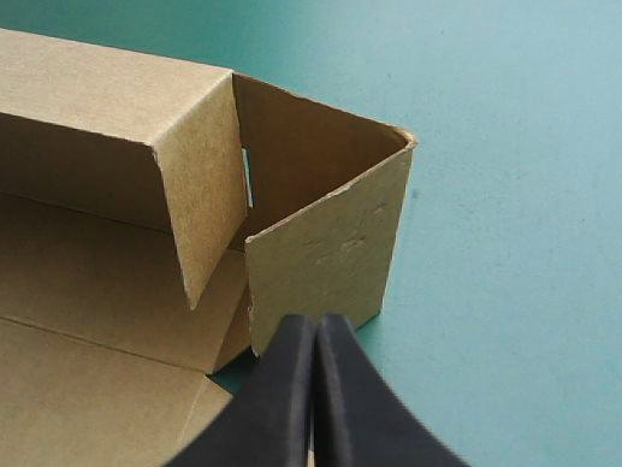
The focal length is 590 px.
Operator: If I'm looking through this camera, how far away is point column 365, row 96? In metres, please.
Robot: 0.552 metres.
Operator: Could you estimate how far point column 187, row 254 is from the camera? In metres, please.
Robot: 0.366 metres.
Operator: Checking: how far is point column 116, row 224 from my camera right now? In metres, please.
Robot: 0.465 metres.
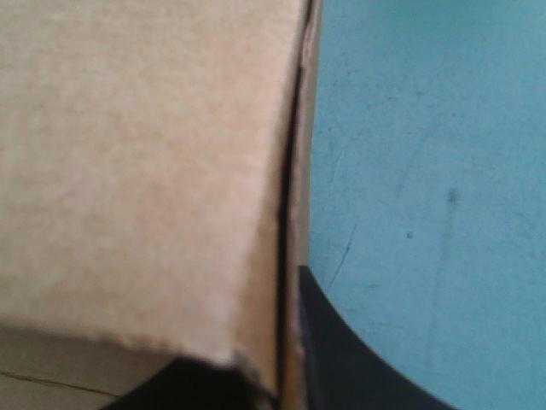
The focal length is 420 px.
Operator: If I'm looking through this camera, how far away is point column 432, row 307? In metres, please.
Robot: 0.237 metres.
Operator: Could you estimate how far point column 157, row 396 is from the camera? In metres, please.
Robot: 0.061 metres.
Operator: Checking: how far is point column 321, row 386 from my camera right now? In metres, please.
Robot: 0.065 metres.
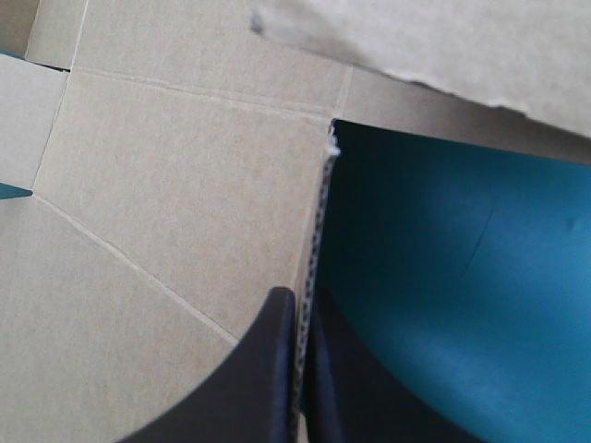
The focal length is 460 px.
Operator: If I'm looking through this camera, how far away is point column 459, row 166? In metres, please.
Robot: 0.227 metres.
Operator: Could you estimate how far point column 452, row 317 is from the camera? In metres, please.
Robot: 0.220 metres.
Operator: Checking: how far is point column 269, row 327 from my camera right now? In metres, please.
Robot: 0.095 metres.
